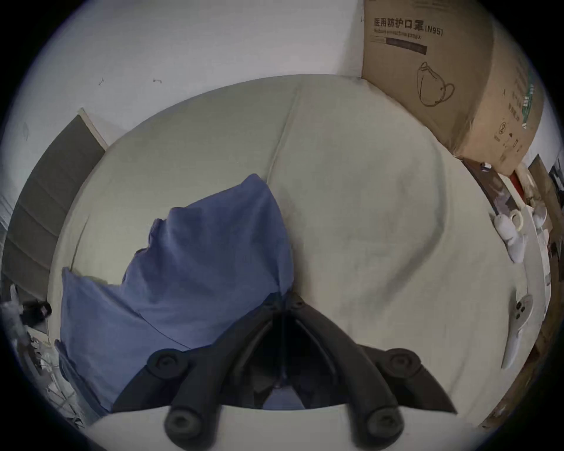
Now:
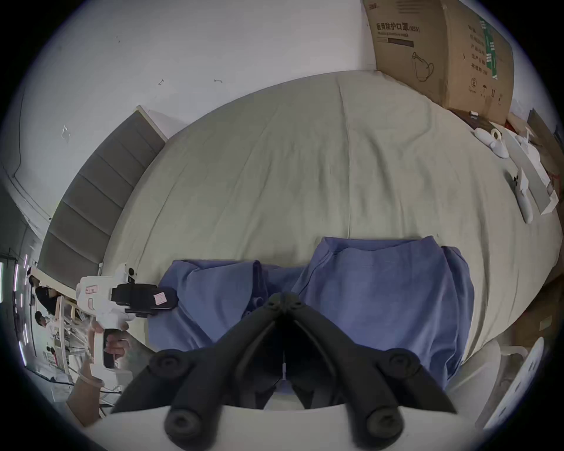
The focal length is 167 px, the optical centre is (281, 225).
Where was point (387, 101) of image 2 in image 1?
[371, 137]
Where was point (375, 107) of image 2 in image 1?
[344, 153]
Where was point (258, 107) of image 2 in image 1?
[177, 126]
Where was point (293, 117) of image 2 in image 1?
[193, 164]
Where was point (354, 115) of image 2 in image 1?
[292, 178]
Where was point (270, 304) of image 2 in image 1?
on the gripper
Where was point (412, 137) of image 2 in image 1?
[402, 267]
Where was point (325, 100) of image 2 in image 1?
[260, 124]
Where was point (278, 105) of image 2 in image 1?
[195, 127]
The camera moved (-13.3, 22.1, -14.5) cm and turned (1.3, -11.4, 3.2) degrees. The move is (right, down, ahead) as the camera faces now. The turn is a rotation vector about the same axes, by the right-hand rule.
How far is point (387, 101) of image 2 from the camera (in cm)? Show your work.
Same point in image 1: (371, 137)
Lens distortion: too large to triangulate
Estimated depth ≈ 34.0 cm
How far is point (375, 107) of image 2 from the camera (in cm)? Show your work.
Same point in image 1: (344, 153)
Lens distortion: too large to triangulate
Estimated depth ≈ 33.4 cm
